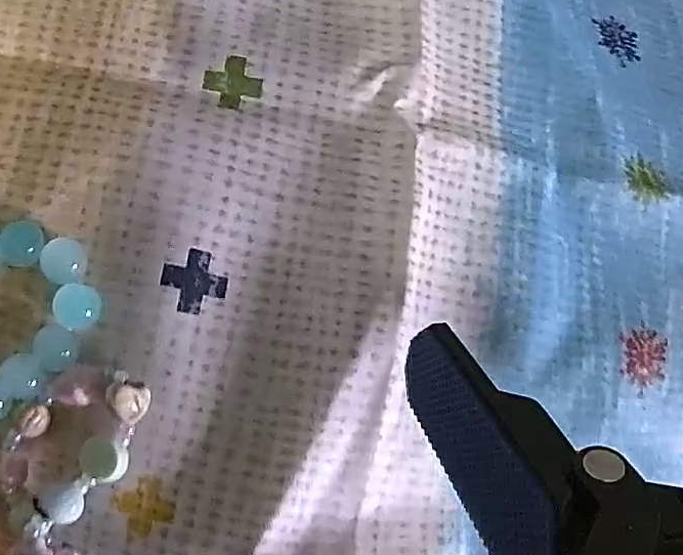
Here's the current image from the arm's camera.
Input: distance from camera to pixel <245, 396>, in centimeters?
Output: ~15.0 centimeters
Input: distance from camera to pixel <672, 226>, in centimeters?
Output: ~20.0 centimeters
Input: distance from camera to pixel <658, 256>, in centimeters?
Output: ~19.5 centimeters
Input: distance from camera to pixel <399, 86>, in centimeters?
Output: ~17.9 centimeters
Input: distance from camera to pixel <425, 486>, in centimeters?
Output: ~15.8 centimeters
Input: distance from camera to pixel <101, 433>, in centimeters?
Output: ~13.8 centimeters
